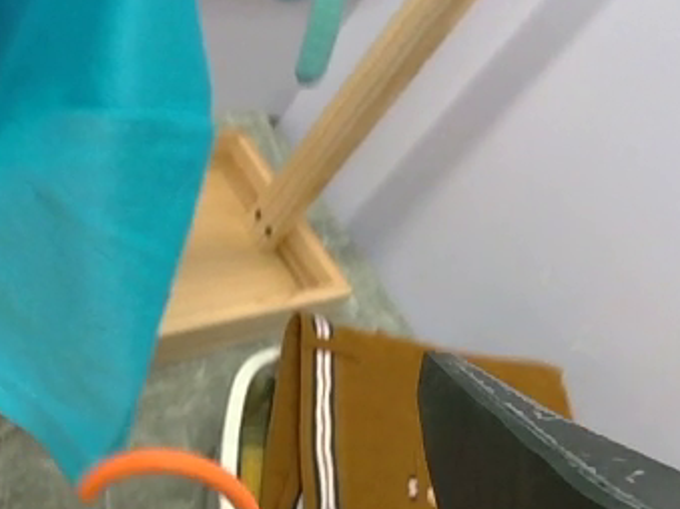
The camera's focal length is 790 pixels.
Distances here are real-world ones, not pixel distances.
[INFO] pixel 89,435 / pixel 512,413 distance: 200 millimeters
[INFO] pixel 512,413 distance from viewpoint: 112 millimeters
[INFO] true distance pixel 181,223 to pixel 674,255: 592 millimeters
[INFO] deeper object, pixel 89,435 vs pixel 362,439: pixel 362,439
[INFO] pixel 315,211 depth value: 961 millimeters
